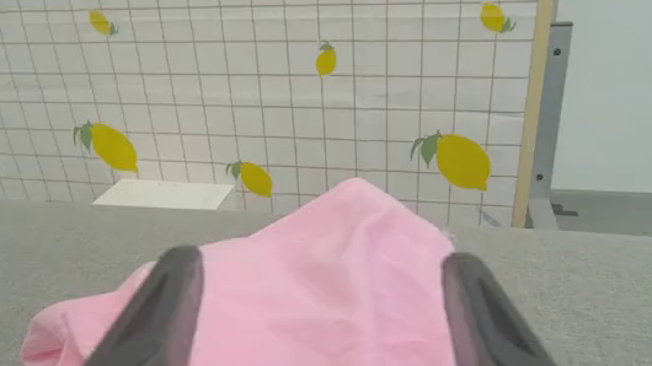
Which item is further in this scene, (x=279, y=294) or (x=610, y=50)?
(x=610, y=50)

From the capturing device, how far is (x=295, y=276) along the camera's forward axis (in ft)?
0.938

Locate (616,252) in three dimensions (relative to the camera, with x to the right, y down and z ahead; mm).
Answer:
(183, 44, 393)

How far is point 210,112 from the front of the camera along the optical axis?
98.6cm

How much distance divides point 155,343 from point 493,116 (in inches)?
33.63

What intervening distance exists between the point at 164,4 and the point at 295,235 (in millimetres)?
708

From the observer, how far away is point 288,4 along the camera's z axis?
88.6cm

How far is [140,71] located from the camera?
38.72 inches

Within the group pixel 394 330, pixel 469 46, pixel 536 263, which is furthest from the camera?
pixel 469 46

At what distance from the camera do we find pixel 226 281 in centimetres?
27.8

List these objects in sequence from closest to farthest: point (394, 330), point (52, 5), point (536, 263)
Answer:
point (394, 330)
point (536, 263)
point (52, 5)

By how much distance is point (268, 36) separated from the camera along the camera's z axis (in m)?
0.912

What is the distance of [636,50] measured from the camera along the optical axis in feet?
3.172

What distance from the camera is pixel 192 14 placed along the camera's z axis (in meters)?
0.923

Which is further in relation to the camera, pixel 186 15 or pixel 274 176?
pixel 274 176

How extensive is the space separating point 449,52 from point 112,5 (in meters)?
0.519

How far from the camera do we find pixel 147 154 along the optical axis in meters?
1.046

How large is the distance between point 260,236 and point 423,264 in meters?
0.089

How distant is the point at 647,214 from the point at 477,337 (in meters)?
1.123

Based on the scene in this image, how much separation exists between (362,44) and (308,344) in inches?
27.38

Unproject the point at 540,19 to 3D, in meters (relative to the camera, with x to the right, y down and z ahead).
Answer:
(0.280, -0.215, 0.823)

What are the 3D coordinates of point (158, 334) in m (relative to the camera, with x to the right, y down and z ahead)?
(-0.024, 0.021, 0.084)

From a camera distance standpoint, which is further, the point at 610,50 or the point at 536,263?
the point at 610,50
